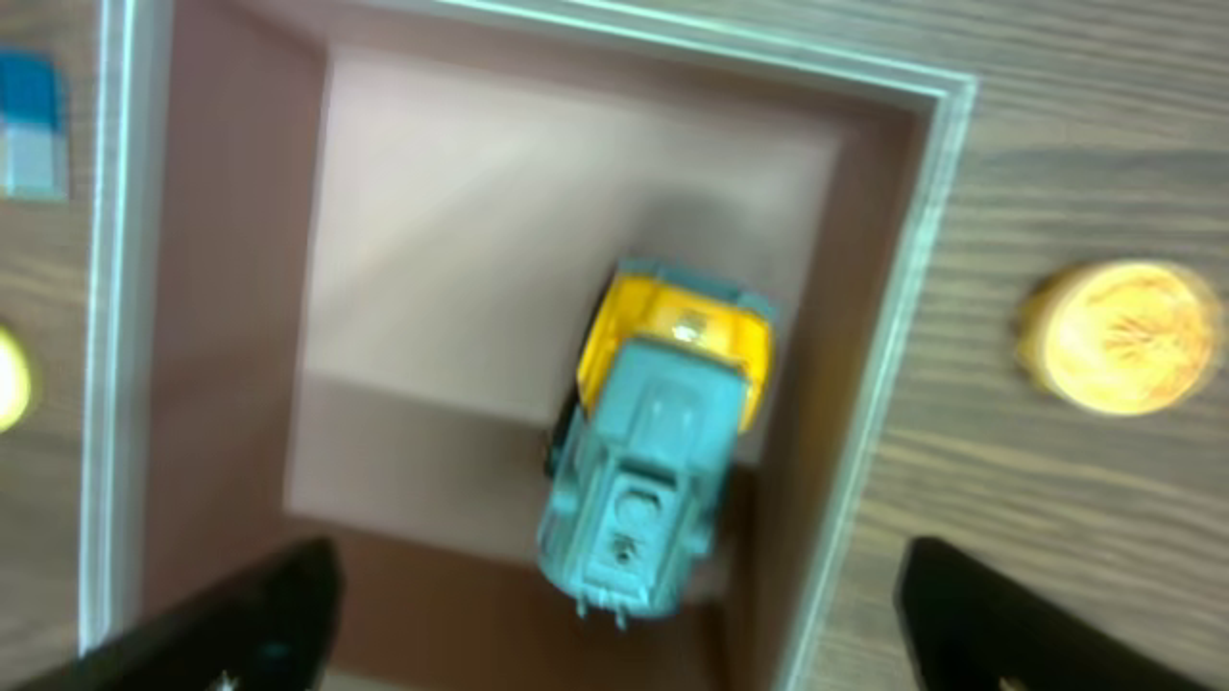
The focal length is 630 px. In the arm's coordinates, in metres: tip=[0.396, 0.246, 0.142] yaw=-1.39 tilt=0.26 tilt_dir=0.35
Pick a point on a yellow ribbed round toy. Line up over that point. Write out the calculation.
Yellow ribbed round toy: pixel (1120, 344)
Going straight down, the gripper lands at: (623, 414)
Offset right in the image ≈ 0.165 m
Offset up in the image ≈ 0.016 m
Image right, in the arm's axes = (cos(yaw), sin(yaw)) = (cos(-1.39), sin(-1.39)) = (0.180, -0.984)
Image up, in the arm's axes = (-sin(yaw), cos(yaw)) = (0.984, 0.180)
Move = offset right × image right + offset up × image up = 0.165 × (0.180, -0.984) + 0.016 × (0.984, 0.180) = (0.045, -0.159) m
Goal = tip + move = (0.396, 0.246) + (0.045, -0.159) = (0.441, 0.087) m
Length of the move = √(0.045² + (-0.159)²) = 0.165 m
Lined up before moving (within 0.02 m)? 0.165 ≥ 0.02, so no
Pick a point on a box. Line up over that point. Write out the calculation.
Box: pixel (419, 156)
Going straight down, the gripper lands at: (623, 414)
Offset right in the image ≈ -0.079 m
Offset up in the image ≈ 0.079 m
Image right, in the arm's axes = (cos(yaw), sin(yaw)) = (cos(-1.39), sin(-1.39)) = (0.180, -0.984)
Image up, in the arm's axes = (-sin(yaw), cos(yaw)) = (0.984, 0.180)
Move = offset right × image right + offset up × image up = -0.079 × (0.180, -0.984) + 0.079 × (0.984, 0.180) = (0.064, 0.092) m
Goal = tip + move = (0.396, 0.246) + (0.064, 0.092) = (0.460, 0.338) m
Length of the move = √(0.064² + 0.092²) = 0.112 m
Lined up before moving (within 0.02 m)? 0.112 ≥ 0.02, so no
